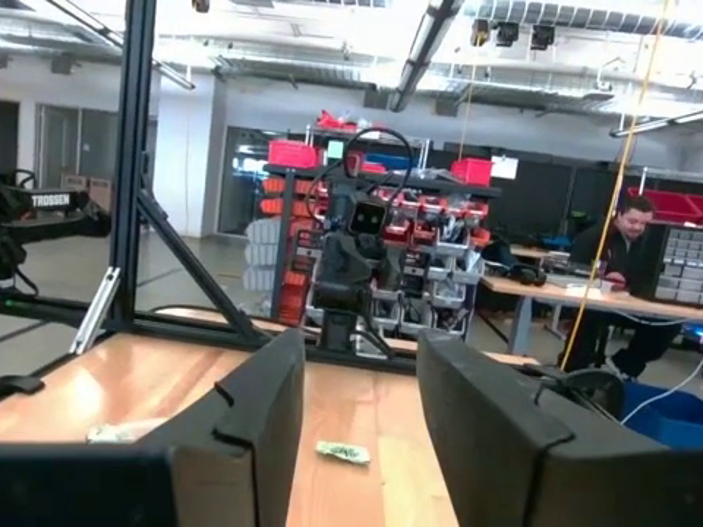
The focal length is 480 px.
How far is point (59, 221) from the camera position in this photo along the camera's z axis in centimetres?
84.3

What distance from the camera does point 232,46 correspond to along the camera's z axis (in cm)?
471.1

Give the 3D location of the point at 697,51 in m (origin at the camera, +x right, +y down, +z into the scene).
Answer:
(2.839, -1.743, 4.128)

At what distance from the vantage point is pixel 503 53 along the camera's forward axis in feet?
13.560

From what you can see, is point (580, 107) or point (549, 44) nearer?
point (549, 44)

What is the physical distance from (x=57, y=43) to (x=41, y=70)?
0.338 metres

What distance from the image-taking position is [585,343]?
2708 millimetres

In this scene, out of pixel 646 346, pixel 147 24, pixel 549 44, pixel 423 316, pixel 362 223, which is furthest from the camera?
pixel 549 44

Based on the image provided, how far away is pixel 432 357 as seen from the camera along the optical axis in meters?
0.096

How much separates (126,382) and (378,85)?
4.712 m

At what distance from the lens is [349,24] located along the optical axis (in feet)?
13.836

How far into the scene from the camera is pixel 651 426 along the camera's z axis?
8.297 ft

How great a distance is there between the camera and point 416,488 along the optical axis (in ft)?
1.507

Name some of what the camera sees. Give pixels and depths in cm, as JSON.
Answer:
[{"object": "person", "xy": [629, 236], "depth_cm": 270.2}]

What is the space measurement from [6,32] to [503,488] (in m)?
6.215

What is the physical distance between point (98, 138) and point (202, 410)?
218.68 inches

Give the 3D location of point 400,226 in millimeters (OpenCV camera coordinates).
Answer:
(234, -182, 2358)

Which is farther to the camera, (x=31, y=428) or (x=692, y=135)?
(x=692, y=135)
